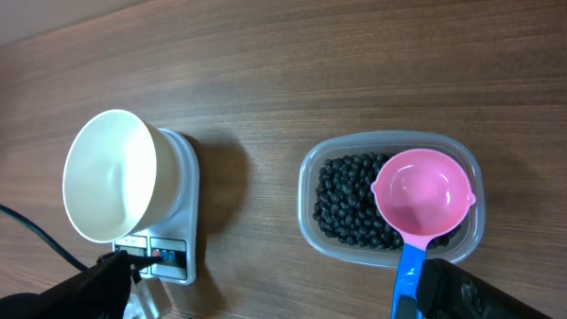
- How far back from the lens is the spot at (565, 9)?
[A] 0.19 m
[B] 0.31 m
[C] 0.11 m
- [B] 0.31 m
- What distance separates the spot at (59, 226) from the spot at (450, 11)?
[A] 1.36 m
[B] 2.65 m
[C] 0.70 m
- [C] 0.70 m
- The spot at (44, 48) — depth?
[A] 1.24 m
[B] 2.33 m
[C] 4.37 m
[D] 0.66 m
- [D] 0.66 m
